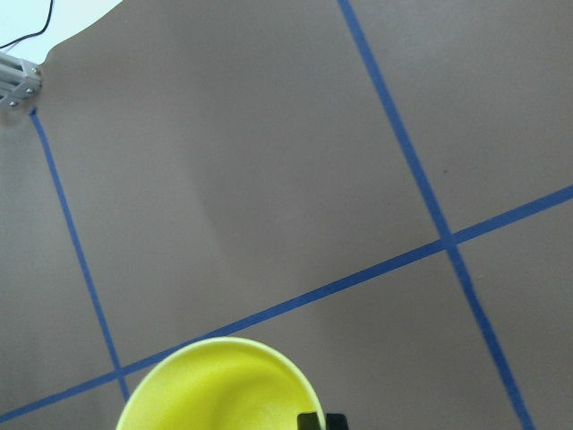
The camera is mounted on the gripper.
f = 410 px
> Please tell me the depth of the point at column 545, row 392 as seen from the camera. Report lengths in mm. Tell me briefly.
340 millimeters or so.
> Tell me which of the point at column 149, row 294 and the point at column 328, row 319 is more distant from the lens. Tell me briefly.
The more distant is the point at column 149, row 294.
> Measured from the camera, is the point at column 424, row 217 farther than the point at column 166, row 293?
no
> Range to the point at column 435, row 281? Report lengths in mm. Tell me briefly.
That's 370 millimeters.
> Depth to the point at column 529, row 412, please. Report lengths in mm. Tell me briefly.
Roughly 344 millimeters.
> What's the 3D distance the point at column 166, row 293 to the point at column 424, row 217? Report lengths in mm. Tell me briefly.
Somewhere around 292 millimeters.
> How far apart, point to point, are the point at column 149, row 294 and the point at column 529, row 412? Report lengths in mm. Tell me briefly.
Close to 393 millimeters.
